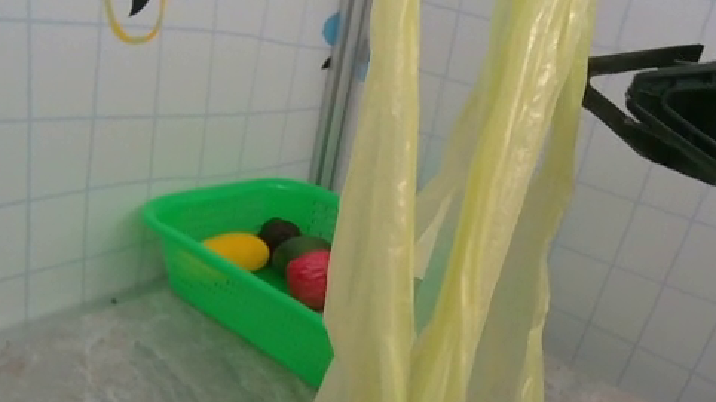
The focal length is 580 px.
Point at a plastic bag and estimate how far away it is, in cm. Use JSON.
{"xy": [428, 379], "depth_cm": 7.6}
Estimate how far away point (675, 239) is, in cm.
69.5
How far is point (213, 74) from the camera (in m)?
0.681
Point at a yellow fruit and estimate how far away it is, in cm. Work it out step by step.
Pixel: (247, 251)
Edge pixels: (220, 235), (267, 262)
Apparent span = sqrt((267 - 220)^2 + (262 - 235)^2) = 54 px
Real span: about 6.6 cm
Depth = focal length * real span / apparent span = 580 * 6.6 / 54 = 70.9 cm
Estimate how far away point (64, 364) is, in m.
0.517
